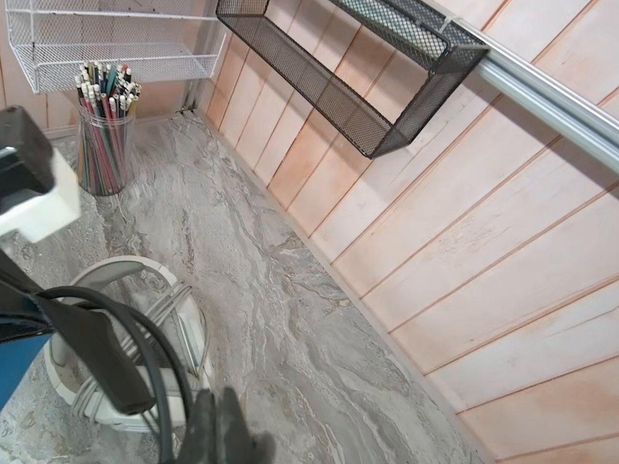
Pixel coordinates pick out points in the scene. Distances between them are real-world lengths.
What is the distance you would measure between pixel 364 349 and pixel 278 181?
1.101ft

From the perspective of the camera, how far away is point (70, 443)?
32.5 cm

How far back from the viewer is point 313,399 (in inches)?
20.01

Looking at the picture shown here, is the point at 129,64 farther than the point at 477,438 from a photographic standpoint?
No

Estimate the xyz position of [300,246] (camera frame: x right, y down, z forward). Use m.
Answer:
(-0.023, 0.024, 0.668)

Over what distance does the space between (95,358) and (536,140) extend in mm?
520

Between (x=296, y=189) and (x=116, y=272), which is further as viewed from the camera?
(x=296, y=189)

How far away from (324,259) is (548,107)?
0.385 metres

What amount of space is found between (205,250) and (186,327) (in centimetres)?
18.8

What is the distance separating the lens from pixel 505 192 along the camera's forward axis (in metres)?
0.525

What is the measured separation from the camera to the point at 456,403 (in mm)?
650

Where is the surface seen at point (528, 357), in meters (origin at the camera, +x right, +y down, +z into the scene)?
(0.279, 0.156, 0.573)

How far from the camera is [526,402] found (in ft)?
1.946

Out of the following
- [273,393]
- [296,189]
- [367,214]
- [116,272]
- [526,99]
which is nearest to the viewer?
[116,272]

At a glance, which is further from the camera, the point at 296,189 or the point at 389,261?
the point at 296,189

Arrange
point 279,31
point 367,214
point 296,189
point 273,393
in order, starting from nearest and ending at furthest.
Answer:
point 273,393
point 279,31
point 367,214
point 296,189

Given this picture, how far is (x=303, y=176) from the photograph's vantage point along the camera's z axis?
0.691 metres

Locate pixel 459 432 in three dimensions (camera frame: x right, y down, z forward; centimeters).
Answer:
(20.8, 27.7, 61.2)

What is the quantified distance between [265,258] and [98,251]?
27.8cm

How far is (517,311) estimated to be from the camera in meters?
0.563

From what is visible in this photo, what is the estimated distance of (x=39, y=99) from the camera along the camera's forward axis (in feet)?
1.705

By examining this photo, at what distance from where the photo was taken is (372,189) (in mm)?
621

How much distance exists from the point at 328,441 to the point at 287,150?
1.519 feet
